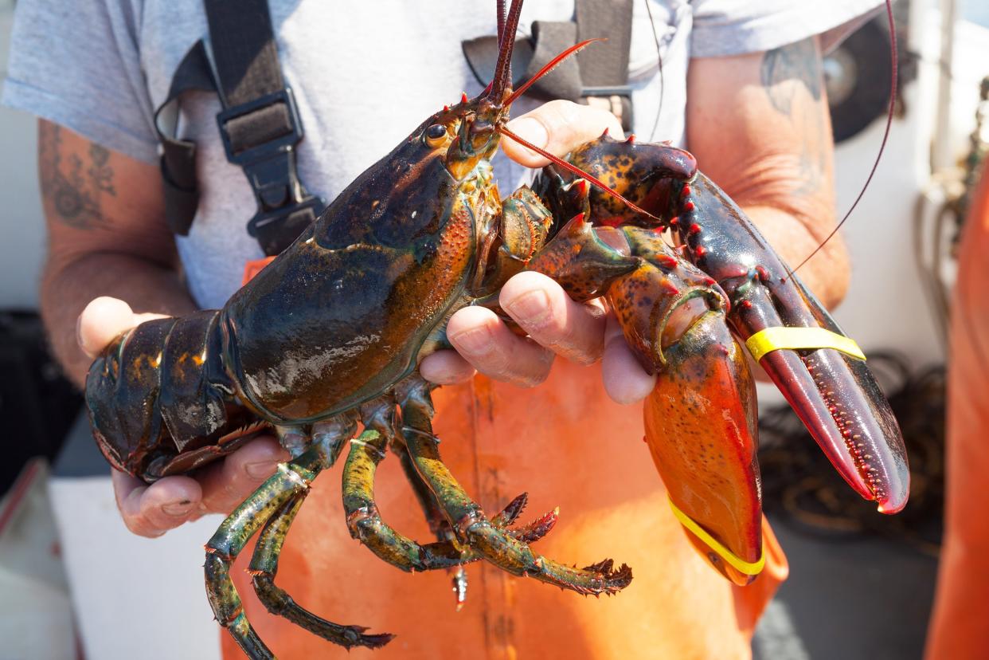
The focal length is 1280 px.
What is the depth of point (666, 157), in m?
0.538
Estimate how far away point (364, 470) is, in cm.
56.9
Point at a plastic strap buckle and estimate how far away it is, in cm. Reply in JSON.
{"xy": [270, 166], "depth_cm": 62.9}
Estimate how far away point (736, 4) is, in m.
0.665
